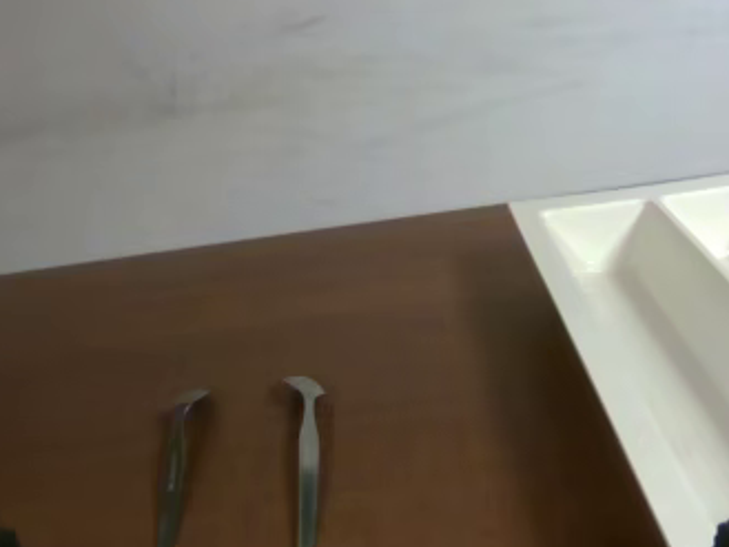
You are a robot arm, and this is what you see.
lens-to-spot at (224, 435) distance - 394 millimetres
camera depth of the spot at (131, 80) - 577 millimetres
the spot at (364, 492) camera distance - 340 millimetres
